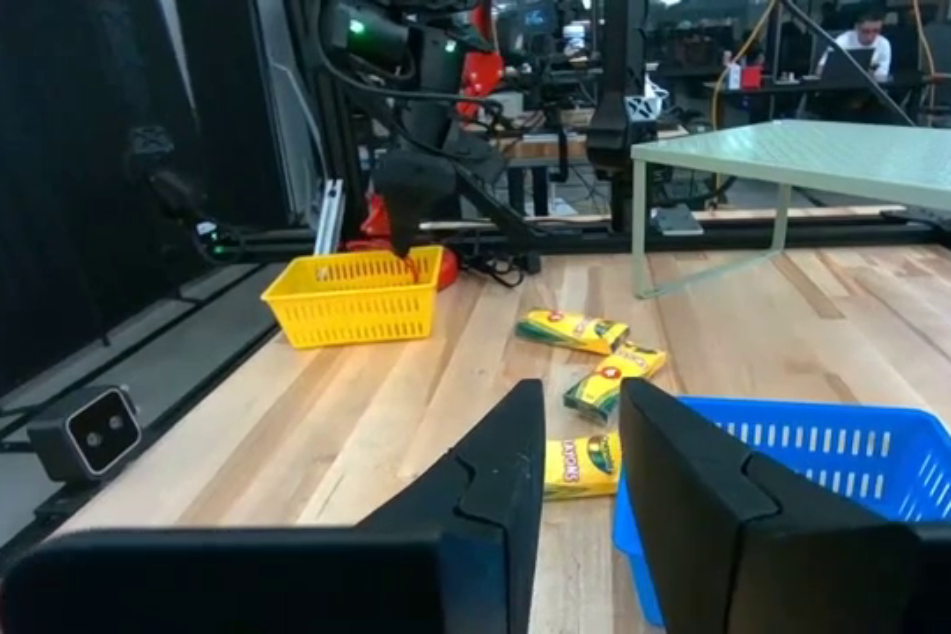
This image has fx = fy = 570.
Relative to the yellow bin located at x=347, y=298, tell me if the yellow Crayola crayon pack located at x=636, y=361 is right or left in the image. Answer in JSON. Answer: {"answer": "right"}
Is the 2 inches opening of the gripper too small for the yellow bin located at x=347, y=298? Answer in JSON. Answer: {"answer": true}
